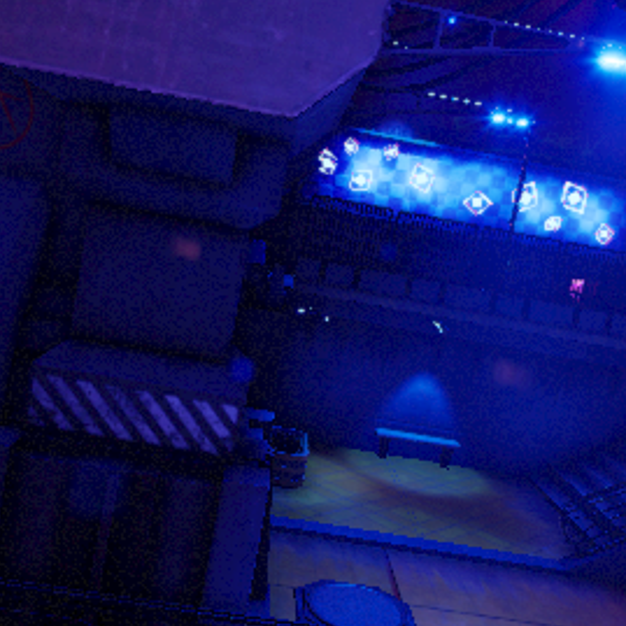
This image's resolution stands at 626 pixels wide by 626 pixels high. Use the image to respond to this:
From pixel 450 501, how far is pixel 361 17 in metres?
14.1

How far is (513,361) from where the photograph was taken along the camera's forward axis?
2159 cm

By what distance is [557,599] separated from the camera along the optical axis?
1438cm

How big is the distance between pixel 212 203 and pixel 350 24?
3591 millimetres

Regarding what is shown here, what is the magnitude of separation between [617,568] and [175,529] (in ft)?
33.5

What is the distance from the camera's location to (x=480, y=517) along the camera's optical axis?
17.9 meters

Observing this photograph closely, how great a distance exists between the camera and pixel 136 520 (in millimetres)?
9913

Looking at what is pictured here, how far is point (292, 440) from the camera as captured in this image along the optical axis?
18214 mm

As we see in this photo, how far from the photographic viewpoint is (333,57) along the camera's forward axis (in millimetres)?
7236

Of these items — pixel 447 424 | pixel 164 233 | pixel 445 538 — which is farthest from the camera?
pixel 447 424

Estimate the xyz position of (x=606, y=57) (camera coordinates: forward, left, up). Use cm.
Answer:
(800, -320, 278)

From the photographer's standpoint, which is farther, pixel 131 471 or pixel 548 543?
pixel 548 543

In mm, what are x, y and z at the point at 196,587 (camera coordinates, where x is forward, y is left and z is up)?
(10147, 1557, -3710)

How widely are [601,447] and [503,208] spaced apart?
9732 millimetres

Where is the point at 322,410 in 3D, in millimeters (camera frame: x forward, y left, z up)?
(21556, -301, -2823)

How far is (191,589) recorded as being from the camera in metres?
10.1

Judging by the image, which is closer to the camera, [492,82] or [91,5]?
[91,5]

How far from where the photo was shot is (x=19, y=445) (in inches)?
397

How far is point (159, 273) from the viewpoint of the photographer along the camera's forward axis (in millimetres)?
10355

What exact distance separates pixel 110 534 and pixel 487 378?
46.4 feet

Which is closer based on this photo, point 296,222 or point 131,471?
point 131,471

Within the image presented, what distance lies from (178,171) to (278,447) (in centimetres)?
953

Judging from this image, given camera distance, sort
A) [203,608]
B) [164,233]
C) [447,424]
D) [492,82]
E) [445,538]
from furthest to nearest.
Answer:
[492,82]
[447,424]
[445,538]
[164,233]
[203,608]
